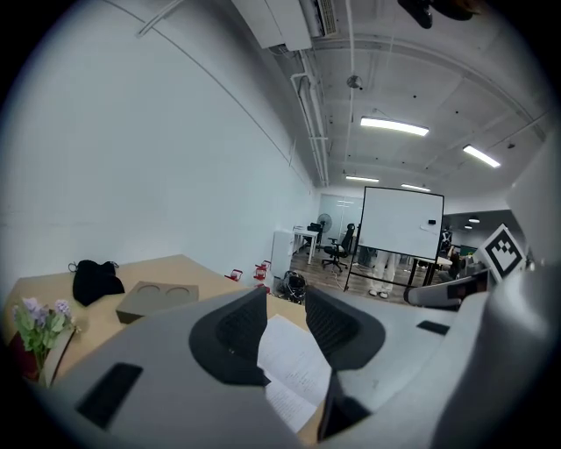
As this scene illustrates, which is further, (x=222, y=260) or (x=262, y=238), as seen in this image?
(x=262, y=238)

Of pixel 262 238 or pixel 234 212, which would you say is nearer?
pixel 234 212

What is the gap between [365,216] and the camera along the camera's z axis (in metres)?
1.776

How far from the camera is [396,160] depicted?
12.068ft

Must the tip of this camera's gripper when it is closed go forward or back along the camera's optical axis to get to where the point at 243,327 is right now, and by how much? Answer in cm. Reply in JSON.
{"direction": "back", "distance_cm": 3.5}

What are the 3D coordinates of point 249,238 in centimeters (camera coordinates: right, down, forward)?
(-43.1, 19.6, 159.9)

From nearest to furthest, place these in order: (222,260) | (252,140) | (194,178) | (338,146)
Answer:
(194,178) < (222,260) < (252,140) < (338,146)

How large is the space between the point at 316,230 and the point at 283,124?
3.187m

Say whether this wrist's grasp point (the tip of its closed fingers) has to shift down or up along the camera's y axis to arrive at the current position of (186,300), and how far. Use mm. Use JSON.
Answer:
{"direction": "down", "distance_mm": 195}

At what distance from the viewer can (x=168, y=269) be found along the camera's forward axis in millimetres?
548

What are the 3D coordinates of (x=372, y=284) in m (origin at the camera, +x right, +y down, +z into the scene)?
(1.571, 1.088, 1.959)

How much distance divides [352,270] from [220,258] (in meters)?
3.073

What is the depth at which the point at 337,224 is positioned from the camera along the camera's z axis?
4.957m

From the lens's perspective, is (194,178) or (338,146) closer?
(194,178)

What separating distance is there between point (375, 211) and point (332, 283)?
1.485 metres

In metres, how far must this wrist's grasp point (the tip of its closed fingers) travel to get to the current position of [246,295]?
0.041

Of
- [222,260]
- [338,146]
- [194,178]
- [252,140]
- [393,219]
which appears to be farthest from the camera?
[338,146]

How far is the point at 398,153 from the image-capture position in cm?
323.4

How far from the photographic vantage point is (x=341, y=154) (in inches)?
171.17

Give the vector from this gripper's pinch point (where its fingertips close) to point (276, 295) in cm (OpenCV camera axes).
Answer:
(-11.4, 94.8, 159.2)

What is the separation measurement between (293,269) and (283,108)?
10.308 ft

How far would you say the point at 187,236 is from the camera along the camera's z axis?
826 mm

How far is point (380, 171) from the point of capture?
4.316m

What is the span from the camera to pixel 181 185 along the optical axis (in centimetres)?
72.5

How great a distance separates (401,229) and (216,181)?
2.293 m

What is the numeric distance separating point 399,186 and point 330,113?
12.499ft

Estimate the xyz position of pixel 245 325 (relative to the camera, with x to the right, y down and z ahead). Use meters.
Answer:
(-0.027, 0.073, 0.078)
